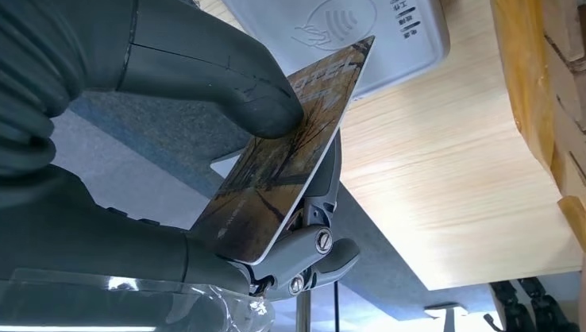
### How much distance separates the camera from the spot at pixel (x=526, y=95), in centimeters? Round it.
I'd estimate 17cm.

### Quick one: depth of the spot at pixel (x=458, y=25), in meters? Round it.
The depth is 0.19m.

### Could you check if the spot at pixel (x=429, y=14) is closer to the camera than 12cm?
No.

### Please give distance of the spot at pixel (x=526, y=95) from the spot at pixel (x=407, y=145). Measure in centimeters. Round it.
Somewhere around 11cm.

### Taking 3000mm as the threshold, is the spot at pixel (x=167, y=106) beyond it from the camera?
No.

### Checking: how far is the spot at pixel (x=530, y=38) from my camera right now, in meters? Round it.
Roughly 0.13m from the viewpoint.

